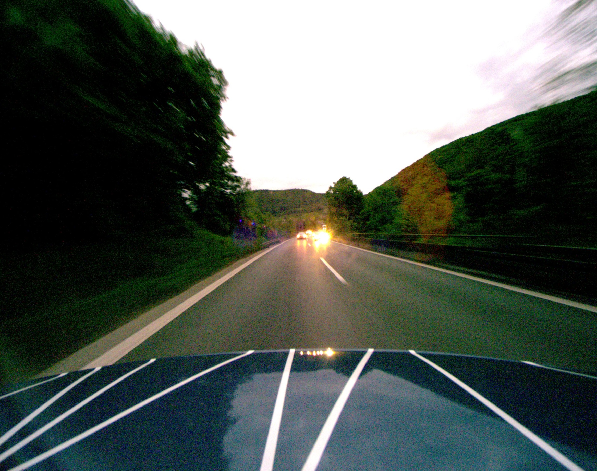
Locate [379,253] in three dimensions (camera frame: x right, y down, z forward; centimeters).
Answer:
(531, 117, 1537)

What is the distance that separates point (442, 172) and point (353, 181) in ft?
81.9

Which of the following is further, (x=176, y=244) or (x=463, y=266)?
(x=176, y=244)

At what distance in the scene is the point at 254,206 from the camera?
38.6 m

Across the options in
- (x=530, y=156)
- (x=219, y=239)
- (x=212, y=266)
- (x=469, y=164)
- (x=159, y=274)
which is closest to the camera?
(x=159, y=274)

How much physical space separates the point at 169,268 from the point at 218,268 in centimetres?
186

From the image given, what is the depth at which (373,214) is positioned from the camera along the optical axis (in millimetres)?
49522

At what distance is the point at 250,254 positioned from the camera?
16317 millimetres

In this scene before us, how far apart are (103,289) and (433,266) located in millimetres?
11344

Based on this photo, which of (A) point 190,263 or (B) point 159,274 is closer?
(B) point 159,274

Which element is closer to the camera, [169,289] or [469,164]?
[169,289]

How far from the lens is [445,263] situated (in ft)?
28.8

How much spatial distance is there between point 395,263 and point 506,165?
50.4 m

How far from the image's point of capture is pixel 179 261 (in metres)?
11.2

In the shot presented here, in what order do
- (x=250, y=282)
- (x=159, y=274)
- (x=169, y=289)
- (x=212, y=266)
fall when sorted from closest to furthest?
1. (x=169, y=289)
2. (x=250, y=282)
3. (x=159, y=274)
4. (x=212, y=266)

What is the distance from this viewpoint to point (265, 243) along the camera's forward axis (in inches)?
972

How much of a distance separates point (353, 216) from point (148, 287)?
62757 millimetres

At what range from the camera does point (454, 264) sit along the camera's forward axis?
8.31 metres

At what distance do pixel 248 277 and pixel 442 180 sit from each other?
48988 millimetres

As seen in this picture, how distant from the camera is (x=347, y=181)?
6805cm

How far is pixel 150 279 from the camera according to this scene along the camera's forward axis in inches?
341

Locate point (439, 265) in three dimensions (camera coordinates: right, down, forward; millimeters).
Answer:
(5422, 1162, 9064)

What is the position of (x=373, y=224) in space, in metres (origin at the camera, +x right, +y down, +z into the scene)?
(18.30, -2.76, 57.56)
